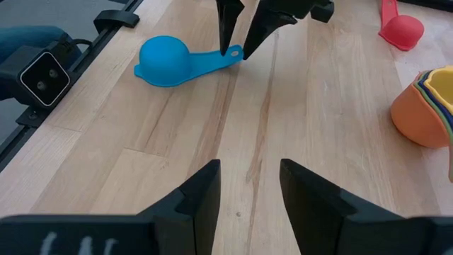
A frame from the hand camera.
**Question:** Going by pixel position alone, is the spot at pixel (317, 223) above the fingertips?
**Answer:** No.

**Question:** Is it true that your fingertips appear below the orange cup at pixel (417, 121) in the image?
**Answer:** Yes.

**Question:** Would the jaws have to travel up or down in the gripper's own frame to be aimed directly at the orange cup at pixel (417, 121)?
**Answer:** Down.

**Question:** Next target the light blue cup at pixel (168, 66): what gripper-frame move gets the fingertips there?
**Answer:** 3.0 inches left, 1.2 inches up, 6.7 inches forward.

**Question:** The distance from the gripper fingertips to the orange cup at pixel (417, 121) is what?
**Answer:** About 9.5 inches.

